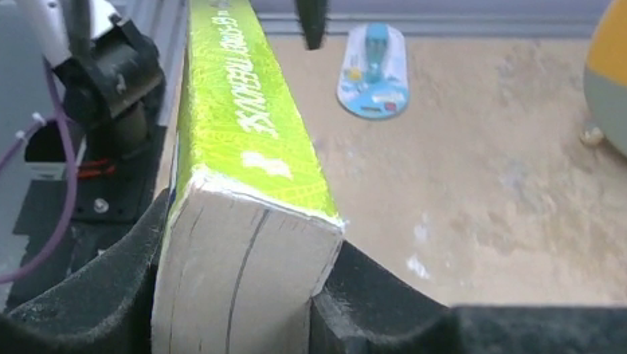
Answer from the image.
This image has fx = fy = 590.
The surface at (604, 50) is farther from the camera than the page block at pixel (245, 250) by 18.5 inches.
The surface at (227, 132) appears at a camera distance of 3.7 inches.
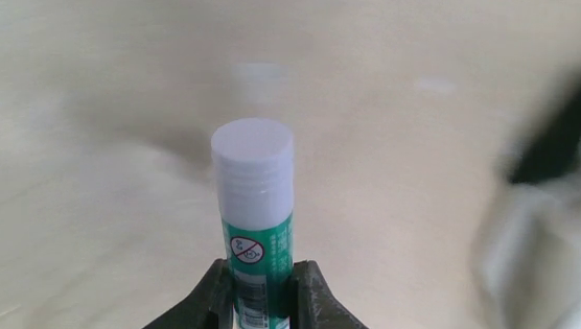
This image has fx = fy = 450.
The surface at (144, 44) is farther from the camera than the green-and-white plastic glue stick at pixel (255, 211) by 2.0 inches.
The surface at (152, 240) appears at a camera distance of 7.6 inches.
